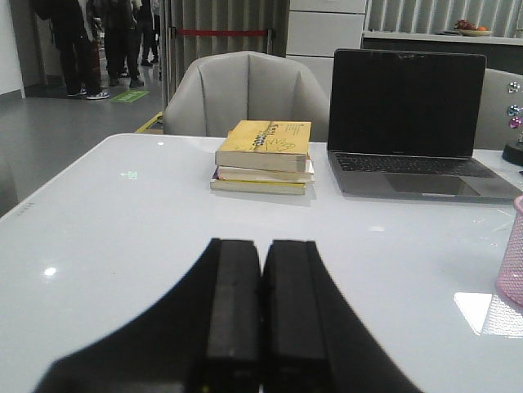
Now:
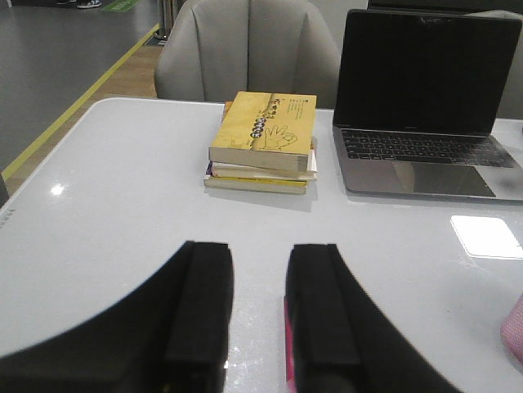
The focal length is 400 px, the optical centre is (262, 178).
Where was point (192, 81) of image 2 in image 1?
[197, 127]
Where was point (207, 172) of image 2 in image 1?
[214, 176]
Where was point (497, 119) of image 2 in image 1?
[477, 148]
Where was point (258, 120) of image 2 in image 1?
[259, 136]
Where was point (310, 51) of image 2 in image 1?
[304, 102]
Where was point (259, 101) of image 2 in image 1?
[259, 126]
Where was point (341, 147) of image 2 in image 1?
[335, 164]
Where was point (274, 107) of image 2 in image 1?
[274, 129]
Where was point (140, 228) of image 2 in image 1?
[152, 216]
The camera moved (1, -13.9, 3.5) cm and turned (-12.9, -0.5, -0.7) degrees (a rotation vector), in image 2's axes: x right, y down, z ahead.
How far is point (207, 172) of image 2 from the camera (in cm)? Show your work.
In image 1: (214, 176)
Lens distortion: small
With the camera's turn undone = (214, 176) rotated by (12.9, 0.5, 0.7) degrees = (217, 84)
Shift in y = 84 − 172 = -88 px
Pixels from centre = 84 − 178 = -94 px
Depth = (focal length × move down − pixels from centre × move ahead) / shift = (400 × (-13.9) − (-94) × 3.5) / (-88) = (-5560 − (-329)) / (-88) = -5231 / (-88) = 59.4 cm
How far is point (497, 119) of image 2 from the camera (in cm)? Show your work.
In image 1: (477, 148)
Lens distortion: small
With the camera's turn undone = (477, 148) rotated by (12.9, 0.5, 0.7) degrees = (492, 57)
Shift in y = 57 − 119 = -62 px
Pixels from centre = 57 − 178 = -121 px
Depth = (focal length × move down − pixels from centre × move ahead) / shift = (400 × (-13.9) − (-121) × 3.5) / (-62) = (-5560 − (-423.5)) / (-62) = -5136.5 / (-62) = 82.8 cm
